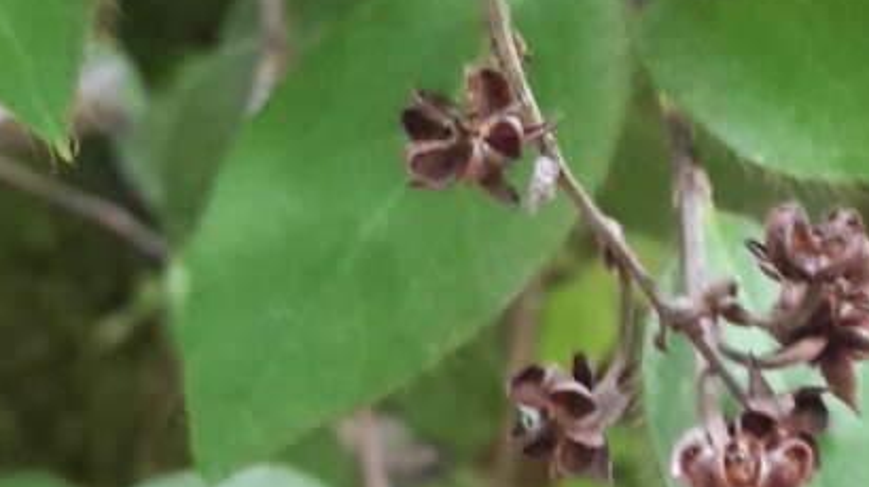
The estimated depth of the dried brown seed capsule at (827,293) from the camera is 6.7 inches.
